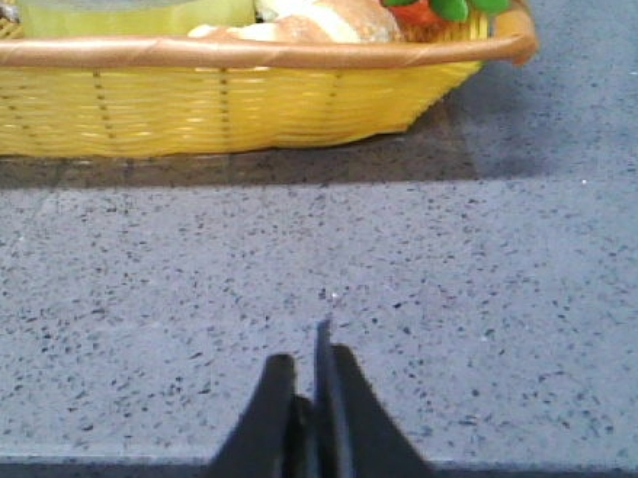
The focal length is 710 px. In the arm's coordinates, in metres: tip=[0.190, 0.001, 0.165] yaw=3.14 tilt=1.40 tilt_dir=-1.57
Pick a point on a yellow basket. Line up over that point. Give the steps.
Yellow basket: at (170, 96)
Going straight down, the gripper lands: below the image
Gap right in the image ≈ -0.050 m
Gap up in the image ≈ 0.167 m
Image right, in the arm's axes = (cos(yaw), sin(yaw)) = (cos(3.14), sin(3.14)) = (-1.000, 0.002)
Image up, in the arm's axes = (-sin(yaw), cos(yaw)) = (-0.002, -1.000)
Move = gap right × image right + gap up × image up = -0.050 × (-1.000, 0.002) + 0.167 × (-0.002, -1.000) = (0.050, -0.167) m
Goal = tip + move = (0.190, 0.001) + (0.050, -0.167) = (0.240, -0.166) m
Distance to move = √(0.050² + (-0.167)²) = 0.174 m
Lined up already (within 0.02 m)? 0.174 ≥ 0.02, so no
